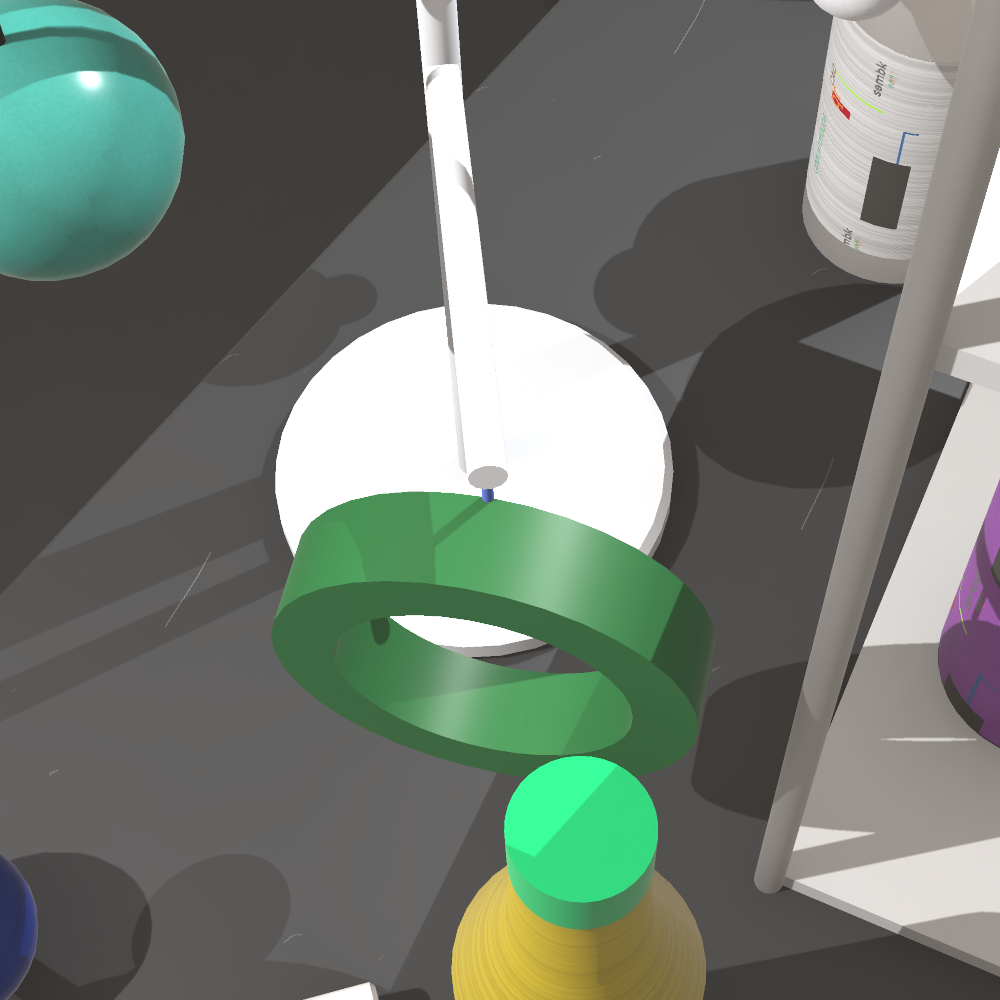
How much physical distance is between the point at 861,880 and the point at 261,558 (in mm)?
228

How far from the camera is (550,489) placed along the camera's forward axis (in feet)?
2.203

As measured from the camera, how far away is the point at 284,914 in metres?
0.615

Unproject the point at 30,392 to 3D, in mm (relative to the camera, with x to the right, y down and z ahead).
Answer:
(-396, -91, 1663)

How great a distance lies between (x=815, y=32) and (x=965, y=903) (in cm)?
36.2

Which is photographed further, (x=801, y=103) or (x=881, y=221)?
(x=801, y=103)

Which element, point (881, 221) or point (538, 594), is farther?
point (881, 221)

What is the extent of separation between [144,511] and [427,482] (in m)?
0.101

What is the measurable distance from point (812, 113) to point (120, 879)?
0.391m

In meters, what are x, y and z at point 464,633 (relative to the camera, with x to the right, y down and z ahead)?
(-0.012, 0.044, 0.646)

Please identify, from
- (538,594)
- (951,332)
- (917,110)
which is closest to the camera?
(951,332)

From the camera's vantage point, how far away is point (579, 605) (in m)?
0.445

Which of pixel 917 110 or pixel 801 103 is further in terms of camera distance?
pixel 801 103

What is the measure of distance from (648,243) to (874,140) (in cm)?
10.5

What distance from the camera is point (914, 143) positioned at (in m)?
0.658

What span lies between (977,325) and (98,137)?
7.91 inches

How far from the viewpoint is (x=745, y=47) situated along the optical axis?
0.785 m

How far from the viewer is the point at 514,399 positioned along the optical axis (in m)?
0.690

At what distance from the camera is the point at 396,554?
0.451 m

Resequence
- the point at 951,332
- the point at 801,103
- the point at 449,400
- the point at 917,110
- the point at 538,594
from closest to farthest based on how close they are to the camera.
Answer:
the point at 951,332 → the point at 538,594 → the point at 917,110 → the point at 449,400 → the point at 801,103

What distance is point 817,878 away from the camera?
0.607 meters

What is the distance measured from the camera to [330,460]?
68.0 centimetres

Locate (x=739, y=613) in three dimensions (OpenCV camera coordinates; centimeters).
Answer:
(8.0, 3.8, 66.2)
